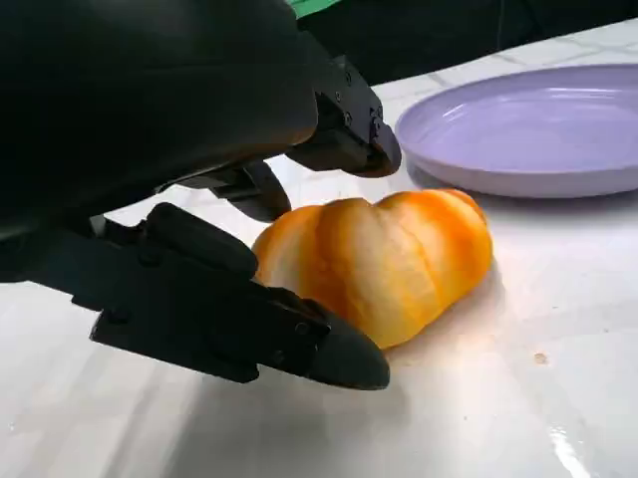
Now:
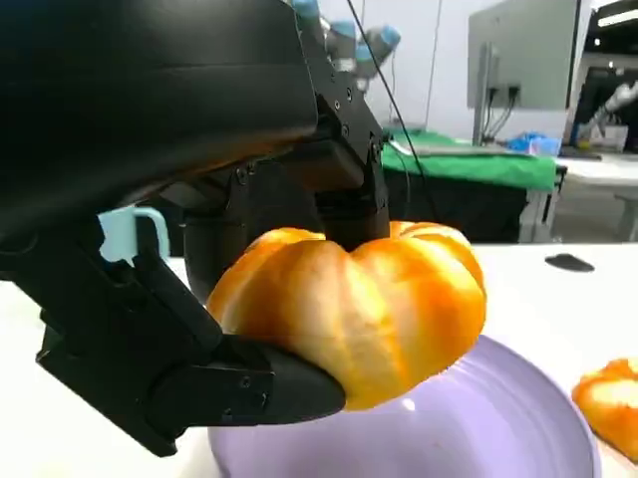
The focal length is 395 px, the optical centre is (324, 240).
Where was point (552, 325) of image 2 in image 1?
out of view
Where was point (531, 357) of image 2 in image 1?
out of view
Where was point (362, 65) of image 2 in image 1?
out of view
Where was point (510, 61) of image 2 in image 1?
out of view
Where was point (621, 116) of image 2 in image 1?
out of view
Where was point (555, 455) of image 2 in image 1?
out of view
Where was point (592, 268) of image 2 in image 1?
out of view
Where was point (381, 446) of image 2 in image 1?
[545, 157]
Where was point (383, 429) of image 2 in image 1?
[543, 149]
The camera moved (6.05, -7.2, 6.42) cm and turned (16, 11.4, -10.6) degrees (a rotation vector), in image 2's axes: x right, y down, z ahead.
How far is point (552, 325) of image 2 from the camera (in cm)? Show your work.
Same point in image 1: out of view, so can't triangulate
Depth ≈ 36.0 cm
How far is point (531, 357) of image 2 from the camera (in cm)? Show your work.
Same point in image 1: out of view, so can't triangulate
Depth ≈ 30.9 cm
